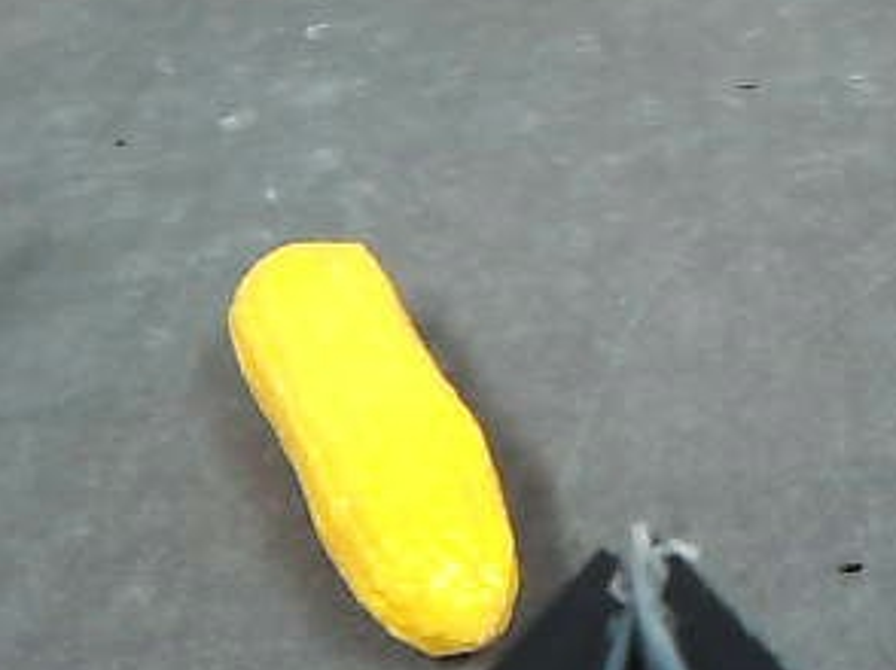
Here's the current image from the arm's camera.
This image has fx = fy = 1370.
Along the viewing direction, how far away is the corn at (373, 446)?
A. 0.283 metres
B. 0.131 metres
A. 0.283 metres
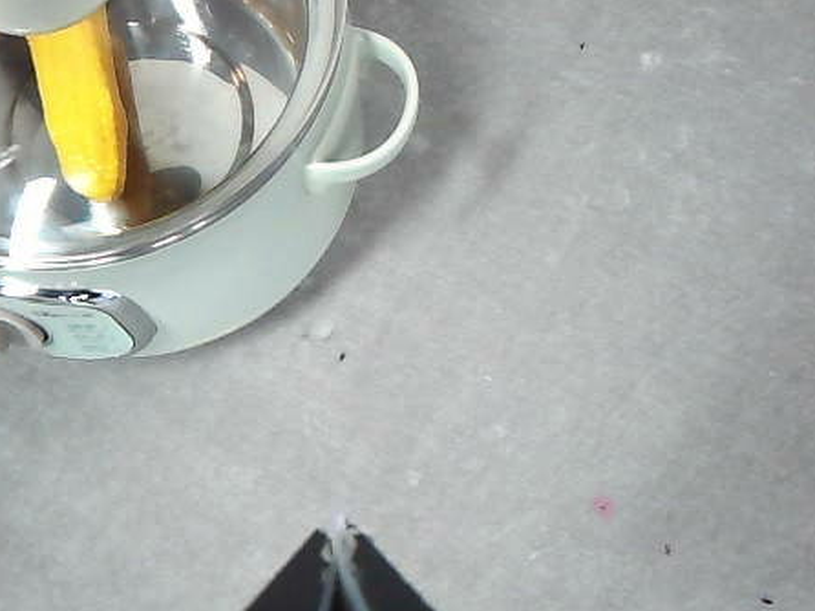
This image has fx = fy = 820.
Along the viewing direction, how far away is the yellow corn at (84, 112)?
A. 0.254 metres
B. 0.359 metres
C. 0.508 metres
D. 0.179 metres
B. 0.359 metres
